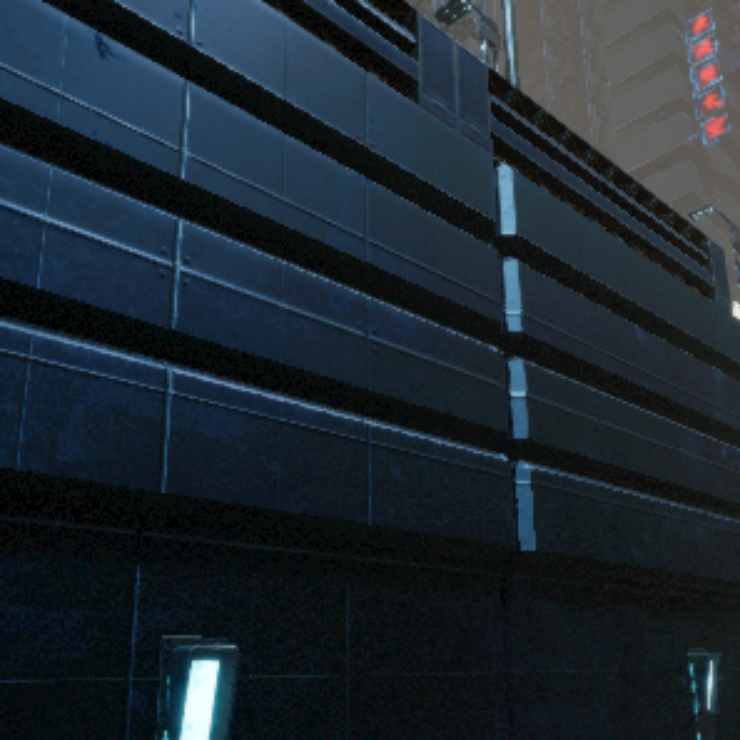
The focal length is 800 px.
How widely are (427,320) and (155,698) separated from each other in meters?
3.38

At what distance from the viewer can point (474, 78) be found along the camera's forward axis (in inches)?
320

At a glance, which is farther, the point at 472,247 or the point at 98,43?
the point at 472,247

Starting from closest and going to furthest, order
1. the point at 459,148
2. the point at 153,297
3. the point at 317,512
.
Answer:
the point at 153,297, the point at 317,512, the point at 459,148

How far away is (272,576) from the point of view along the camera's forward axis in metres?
4.71

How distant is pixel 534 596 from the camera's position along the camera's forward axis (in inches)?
254

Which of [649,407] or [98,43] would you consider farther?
[649,407]

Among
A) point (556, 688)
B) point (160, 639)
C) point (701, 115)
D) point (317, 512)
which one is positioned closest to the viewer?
point (160, 639)

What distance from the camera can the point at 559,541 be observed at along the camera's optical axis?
6532 millimetres

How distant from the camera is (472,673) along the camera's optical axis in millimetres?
5698

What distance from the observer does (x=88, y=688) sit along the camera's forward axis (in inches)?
148

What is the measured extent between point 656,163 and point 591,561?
4414 cm

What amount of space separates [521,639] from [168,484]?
3433 millimetres

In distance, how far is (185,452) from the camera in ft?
14.1

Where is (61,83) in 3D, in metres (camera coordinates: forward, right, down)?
(4.39, -1.65, -1.50)

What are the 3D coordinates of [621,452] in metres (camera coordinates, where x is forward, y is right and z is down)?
(7.64, 2.40, 0.82)

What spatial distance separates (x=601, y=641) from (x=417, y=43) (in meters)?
5.66

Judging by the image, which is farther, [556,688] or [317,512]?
[556,688]

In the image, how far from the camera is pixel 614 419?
7.69 metres

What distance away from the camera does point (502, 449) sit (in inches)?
263

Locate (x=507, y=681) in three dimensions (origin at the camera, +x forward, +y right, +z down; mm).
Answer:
(6045, 1068, 2456)

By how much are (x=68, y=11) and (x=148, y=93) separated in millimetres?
622

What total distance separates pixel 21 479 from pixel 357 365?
2388mm
